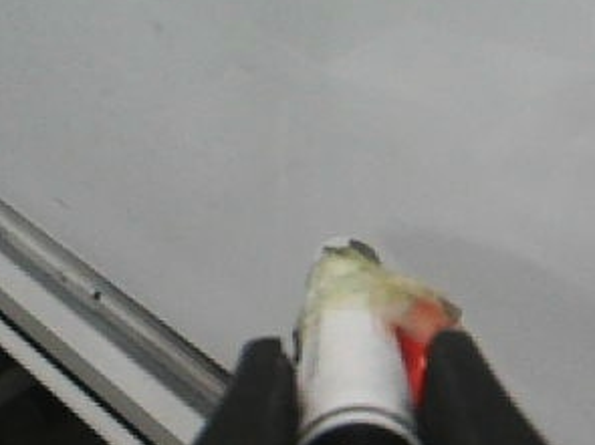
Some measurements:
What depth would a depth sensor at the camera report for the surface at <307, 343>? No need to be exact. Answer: 13 cm
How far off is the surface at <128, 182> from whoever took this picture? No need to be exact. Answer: 34 cm
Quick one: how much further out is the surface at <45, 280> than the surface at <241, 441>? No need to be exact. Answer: 37 cm
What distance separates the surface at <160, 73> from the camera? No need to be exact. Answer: 29 cm
